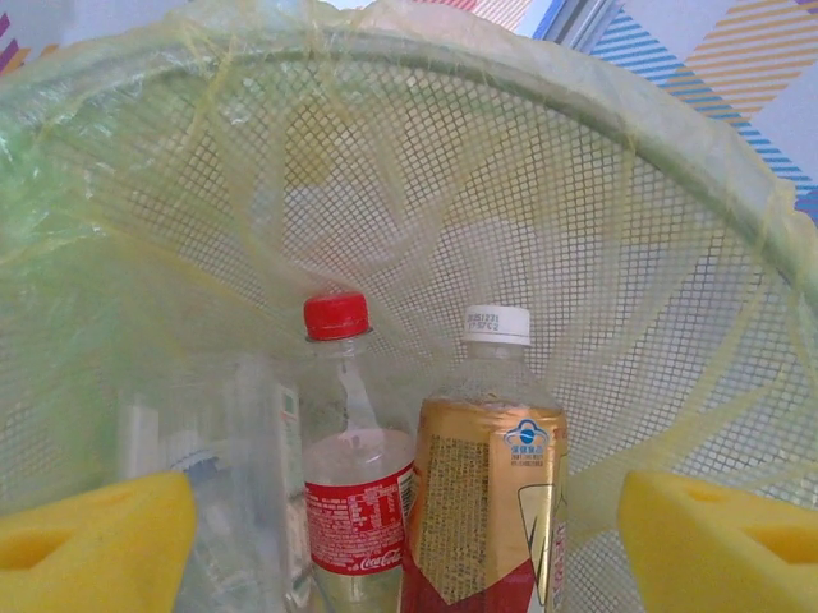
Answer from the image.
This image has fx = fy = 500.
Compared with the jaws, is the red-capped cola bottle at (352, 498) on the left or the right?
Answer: Pretty sure it's left.
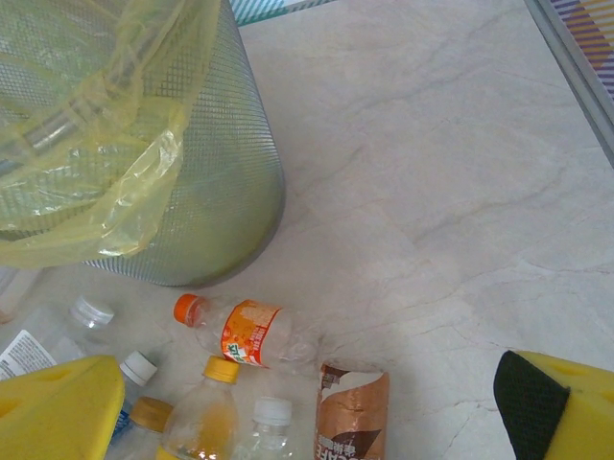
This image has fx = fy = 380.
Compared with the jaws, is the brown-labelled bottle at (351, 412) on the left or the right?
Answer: Pretty sure it's right.
